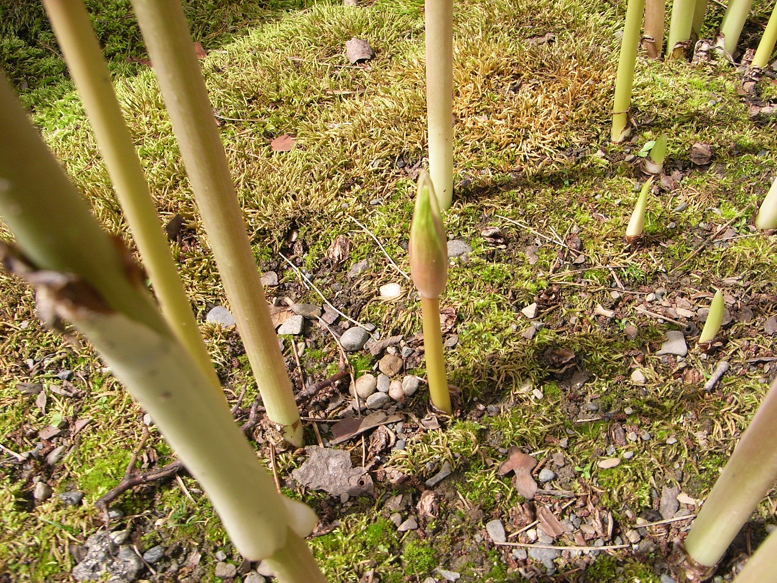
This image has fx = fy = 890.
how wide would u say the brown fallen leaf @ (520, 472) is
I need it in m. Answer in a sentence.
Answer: It measures about 0.021 m.
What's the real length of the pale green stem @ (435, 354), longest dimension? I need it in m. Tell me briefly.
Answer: Roughly 0.060 m at its longest.
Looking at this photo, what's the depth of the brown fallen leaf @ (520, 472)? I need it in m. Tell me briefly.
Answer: Around 0.500 m.
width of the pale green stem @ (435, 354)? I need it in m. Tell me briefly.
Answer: About 0.009 m, judging by the image.
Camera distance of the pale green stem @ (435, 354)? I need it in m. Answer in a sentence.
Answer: I'd estimate 0.473 m.
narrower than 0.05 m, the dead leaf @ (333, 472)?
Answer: yes
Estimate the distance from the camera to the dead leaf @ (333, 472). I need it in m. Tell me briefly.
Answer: Looks like 0.504 m.
